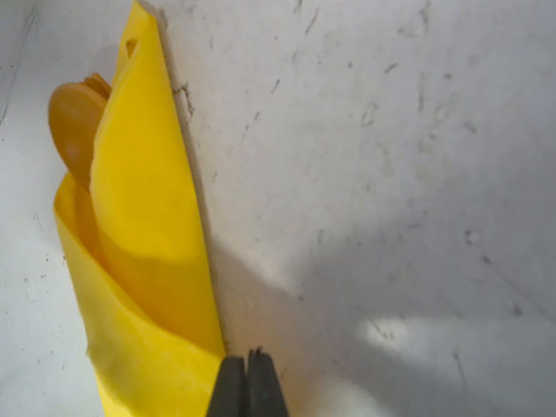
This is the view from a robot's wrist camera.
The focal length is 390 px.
The photo places the spot at pixel 211,289 at a depth of 5 inches.
From the viewpoint of this photo, the spot at pixel 64,289 is 8 inches away.
The 3D distance between the spot at pixel 211,289 and the spot at pixel 64,289 comes to 5 inches.
Along the camera's viewing axis, the spot at pixel 178,34 is 4 inches out.
The spot at pixel 390,415 and the spot at pixel 350,214 sit about 2 inches from each other.
Checking the spot at pixel 390,415 against the spot at pixel 238,412, the one with less depth is the spot at pixel 238,412.
The depth of the spot at pixel 350,214 is 4 inches.
